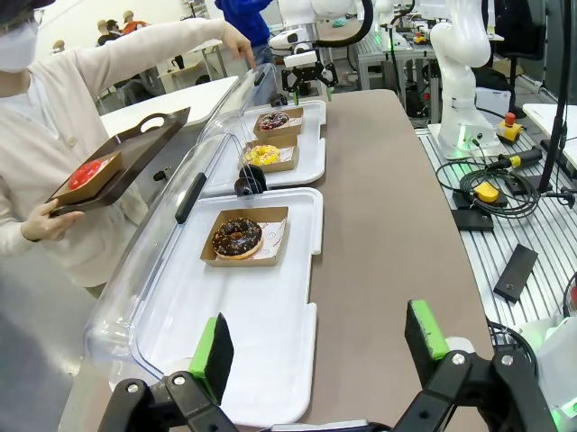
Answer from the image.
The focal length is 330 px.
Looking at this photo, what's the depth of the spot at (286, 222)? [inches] approx. 23.7 in
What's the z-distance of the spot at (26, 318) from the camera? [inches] approx. 66.6 in
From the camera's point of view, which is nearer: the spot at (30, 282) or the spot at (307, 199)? the spot at (307, 199)
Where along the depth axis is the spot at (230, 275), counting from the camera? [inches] approx. 21.7 in
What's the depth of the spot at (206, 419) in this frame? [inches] approx. 3.2 in
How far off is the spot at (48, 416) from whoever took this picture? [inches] approx. 45.9 in
